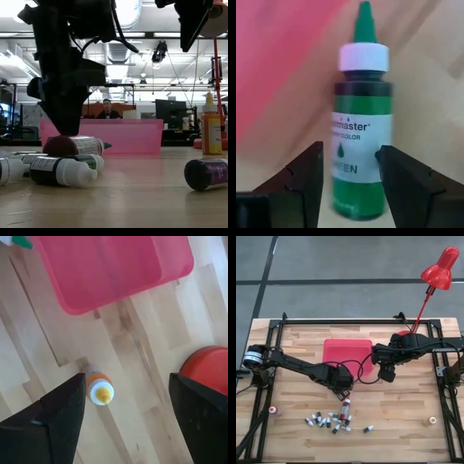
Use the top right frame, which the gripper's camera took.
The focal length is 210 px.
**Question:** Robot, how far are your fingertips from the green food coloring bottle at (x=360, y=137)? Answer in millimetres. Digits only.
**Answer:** 9

